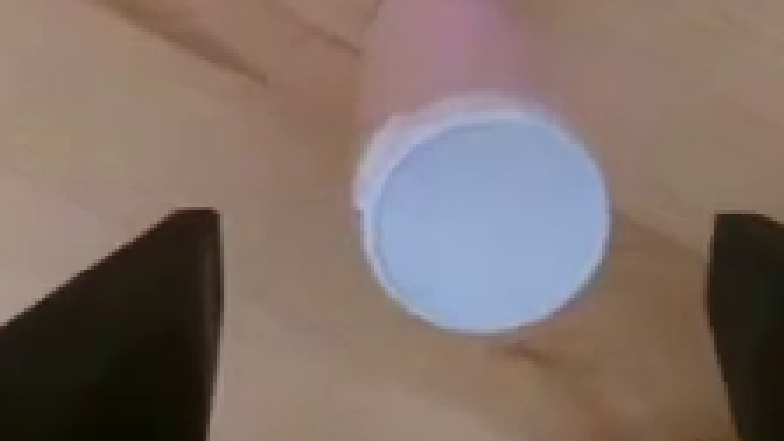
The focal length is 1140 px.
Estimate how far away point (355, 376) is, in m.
0.202
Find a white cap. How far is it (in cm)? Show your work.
Pixel: (484, 197)
Opposite edges: (362, 213), (607, 213)
Apparent span = 607 - 362 = 245 px
Real span ≈ 2.6 cm
Depth = focal length * real span / apparent span = 1140 * 2.6 / 245 = 12.1 cm
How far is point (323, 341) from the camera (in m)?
0.199
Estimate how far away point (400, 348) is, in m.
0.200
